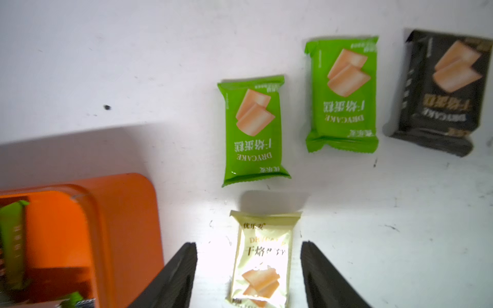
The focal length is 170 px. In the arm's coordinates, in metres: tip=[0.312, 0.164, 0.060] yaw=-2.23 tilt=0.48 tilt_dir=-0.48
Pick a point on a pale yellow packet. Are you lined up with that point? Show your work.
Pale yellow packet: pixel (262, 263)
Where the gripper would land: (251, 224)
Error right in the image ≈ 0.009 m
Error up in the image ≈ -0.027 m
Image right, in the arm's axes = (cos(yaw), sin(yaw)) = (cos(-2.23), sin(-2.23)) = (-0.612, -0.790)
Image up, in the arm's axes = (-sin(yaw), cos(yaw)) = (0.790, -0.612)
Move = error right * image right + error up * image up = 0.009 * (-0.612, -0.790) + (-0.027) * (0.790, -0.612) = (-0.027, 0.009) m
Goal = tip + move = (0.312, 0.164) + (-0.027, 0.009) = (0.285, 0.173) m
Length of the move = sqrt((-0.027)^2 + 0.009^2) = 0.028 m
Lined up (within 0.02 m)? 0.028 >= 0.02, so no
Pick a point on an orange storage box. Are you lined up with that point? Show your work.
Orange storage box: pixel (95, 249)
Where the gripper would land: (251, 224)
Error right in the image ≈ -0.087 m
Error up in the image ≈ -0.002 m
Image right, in the arm's axes = (cos(yaw), sin(yaw)) = (cos(-2.23), sin(-2.23)) = (-0.612, -0.790)
Image up, in the arm's axes = (-sin(yaw), cos(yaw)) = (0.790, -0.612)
Move = error right * image right + error up * image up = -0.087 * (-0.612, -0.790) + (-0.002) * (0.790, -0.612) = (0.052, 0.070) m
Goal = tip + move = (0.312, 0.164) + (0.052, 0.070) = (0.364, 0.234) m
Length of the move = sqrt(0.052^2 + 0.070^2) = 0.087 m
Lined up (within 0.02 m)? 0.087 >= 0.02, so no
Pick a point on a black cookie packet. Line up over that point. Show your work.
Black cookie packet: pixel (447, 69)
Where the gripper would land: (251, 224)
Error right in the image ≈ 0.136 m
Error up in the image ≈ 0.105 m
Image right, in the arm's axes = (cos(yaw), sin(yaw)) = (cos(-2.23), sin(-2.23)) = (-0.612, -0.790)
Image up, in the arm's axes = (-sin(yaw), cos(yaw)) = (0.790, -0.612)
Move = error right * image right + error up * image up = 0.136 * (-0.612, -0.790) + 0.105 * (0.790, -0.612) = (0.000, -0.172) m
Goal = tip + move = (0.312, 0.164) + (0.000, -0.172) = (0.312, -0.008) m
Length of the move = sqrt(0.000^2 + (-0.172)^2) = 0.172 m
Lined up before moving (within 0.02 m)? 0.172 >= 0.02, so no
